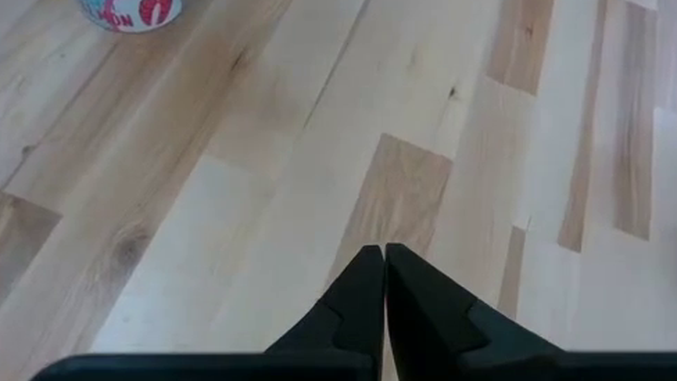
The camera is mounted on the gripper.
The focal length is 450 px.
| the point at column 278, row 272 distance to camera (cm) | 23.2 |
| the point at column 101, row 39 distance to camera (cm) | 26.6 |
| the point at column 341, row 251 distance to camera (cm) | 24.2 |
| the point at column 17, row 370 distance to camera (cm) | 19.7 |
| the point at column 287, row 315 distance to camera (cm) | 22.5 |
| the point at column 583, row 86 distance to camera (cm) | 31.9 |
